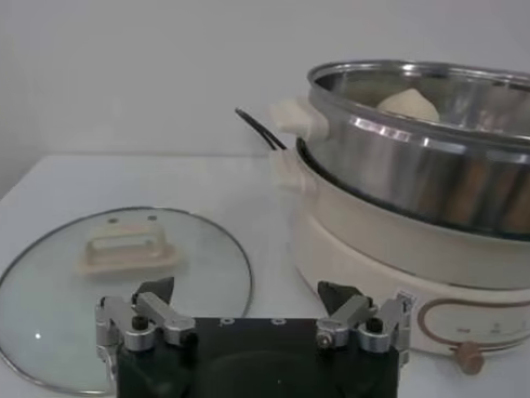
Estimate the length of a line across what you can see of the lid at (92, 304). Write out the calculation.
Real span ≈ 27.8 cm
Edges: (1, 356), (224, 230)
Span in pixels = sqrt((224 - 1)^2 + (356 - 230)^2) = 256 px
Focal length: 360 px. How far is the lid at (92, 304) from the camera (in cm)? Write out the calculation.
Distance = focal length * real span / span in pixels = 360 * 27.8 / 256 = 39.1 cm
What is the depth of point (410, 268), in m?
0.291
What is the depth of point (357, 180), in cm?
29.0
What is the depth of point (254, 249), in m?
0.456
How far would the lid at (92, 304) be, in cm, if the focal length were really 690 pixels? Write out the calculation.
Distance = focal length * real span / span in pixels = 690 * 27.8 / 256 = 74.9 cm
